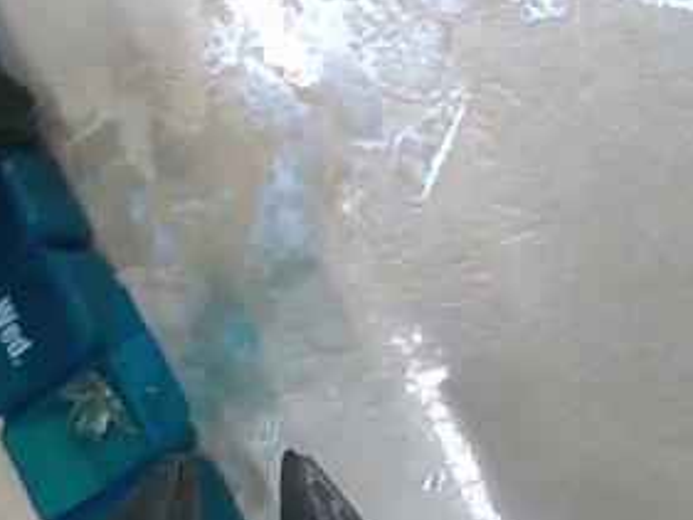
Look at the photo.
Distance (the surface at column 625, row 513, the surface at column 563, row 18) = 9.6 centimetres
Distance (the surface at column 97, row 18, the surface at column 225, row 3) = 3.6 centimetres
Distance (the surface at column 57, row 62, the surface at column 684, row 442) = 16.8 centimetres
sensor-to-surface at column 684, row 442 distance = 18.5 centimetres
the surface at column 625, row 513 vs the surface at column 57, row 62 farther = the surface at column 57, row 62
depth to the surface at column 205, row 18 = 22.6 centimetres
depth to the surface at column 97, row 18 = 23.7 centimetres
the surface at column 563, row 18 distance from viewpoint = 19.5 centimetres
